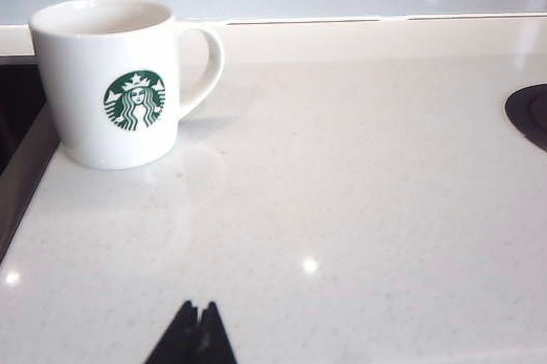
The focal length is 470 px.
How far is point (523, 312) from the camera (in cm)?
21.2
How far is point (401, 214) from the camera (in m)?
0.270
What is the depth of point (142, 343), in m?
0.196
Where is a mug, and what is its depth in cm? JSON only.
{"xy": [107, 50], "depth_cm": 26.2}
